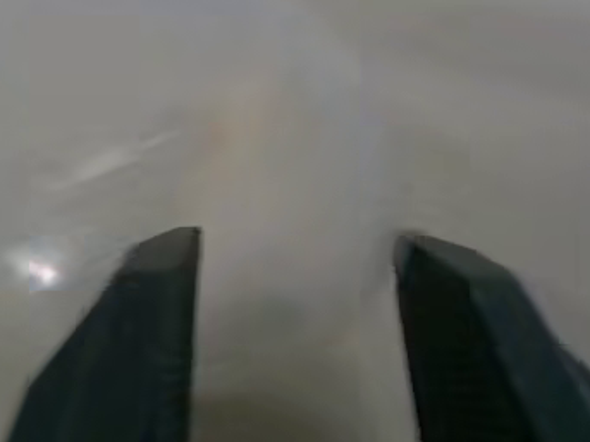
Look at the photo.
Based on this photo, what's the distance between point x=121, y=306 and point x=62, y=374? In cm, please.
1.0 centimeters
depth of point x=418, y=336 relative to point x=62, y=374, how much more
In cm, please.
2.2 centimeters
I want to know how far point x=164, y=362 is from the camera. In cm, please.
6.7 centimeters
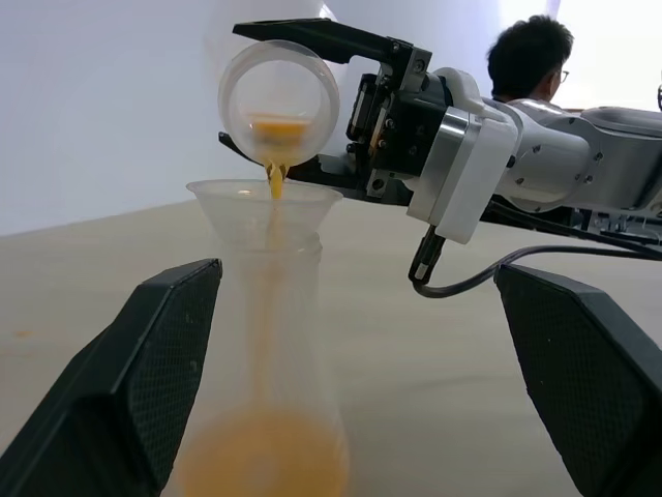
Based on this photo, what's the distance between point x=551, y=147 and point x=189, y=385? In cm, please.
20.7 centimeters
depth of point x=357, y=54 relative to point x=189, y=385, how much more
In cm, please.
11.2 centimeters
I want to know how far point x=577, y=396 is from the camera. In cm, please.
7.0 centimeters
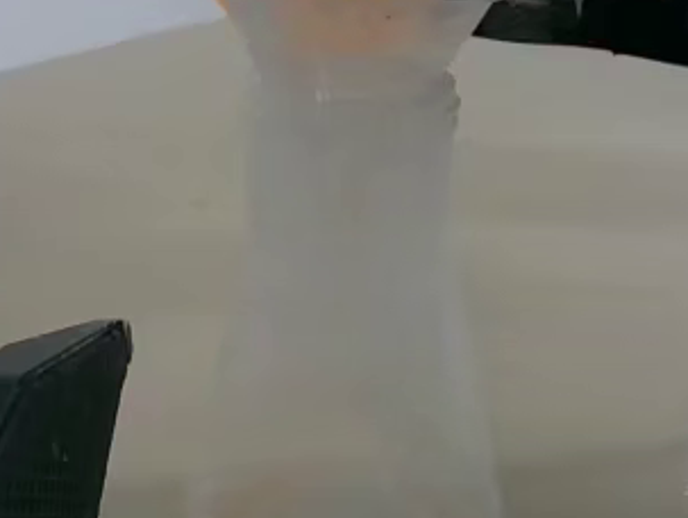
Based on this photo, what's the distance between point x=73, y=439 and point x=62, y=371? In cm, please.
0.7 centimeters
I want to know how far point x=62, y=371 is from the camera. In cm, please.
8.1 centimeters
